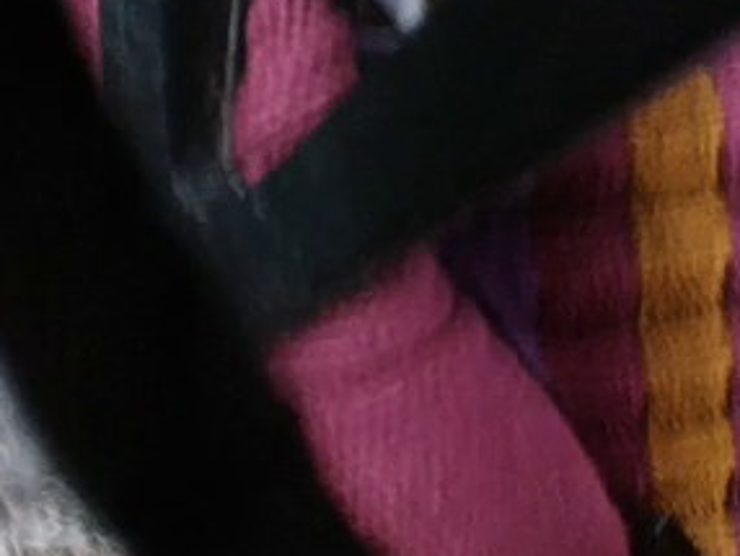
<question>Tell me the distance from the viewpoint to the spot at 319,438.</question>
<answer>71 mm.</answer>
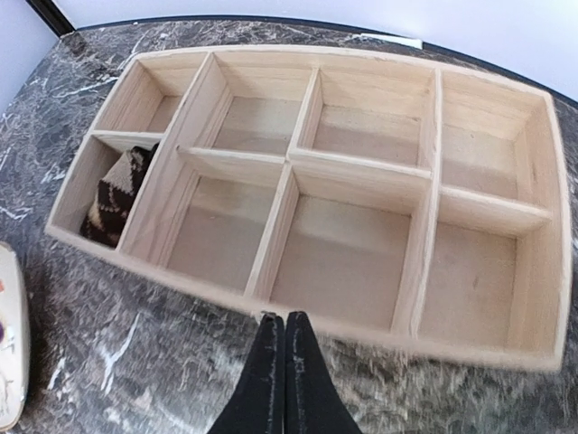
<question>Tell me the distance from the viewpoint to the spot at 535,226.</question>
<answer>134 mm.</answer>
